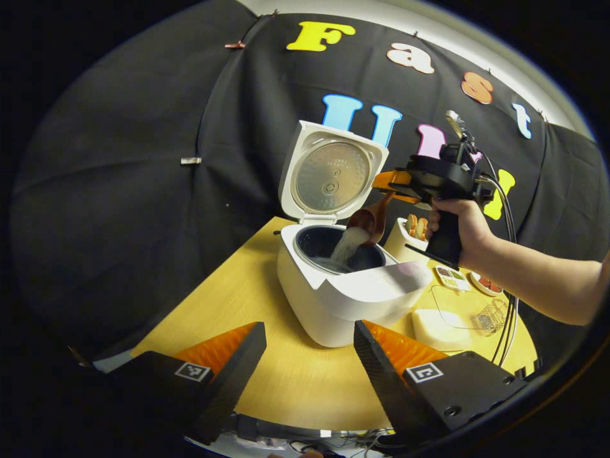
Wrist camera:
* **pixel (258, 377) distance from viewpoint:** 24 cm
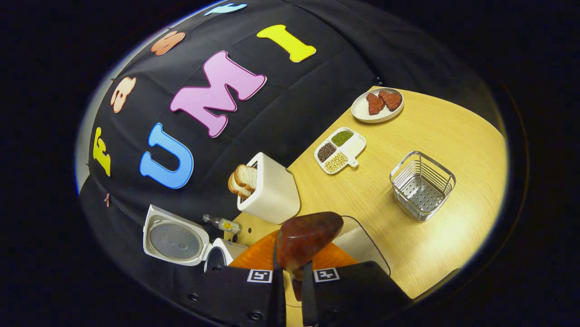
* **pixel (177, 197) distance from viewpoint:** 61 cm
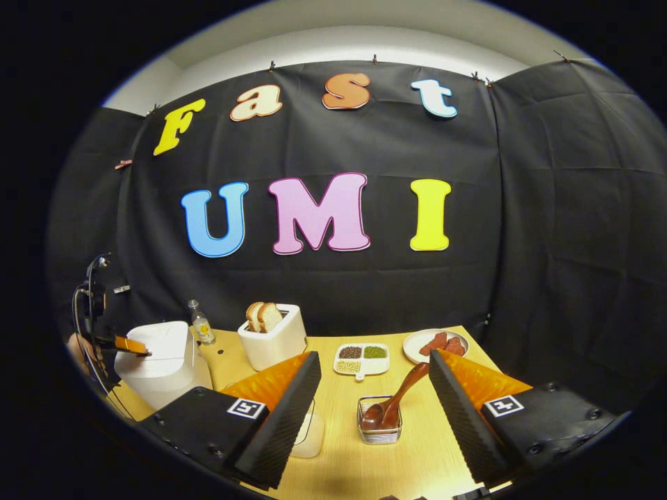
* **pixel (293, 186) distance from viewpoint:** 78 cm
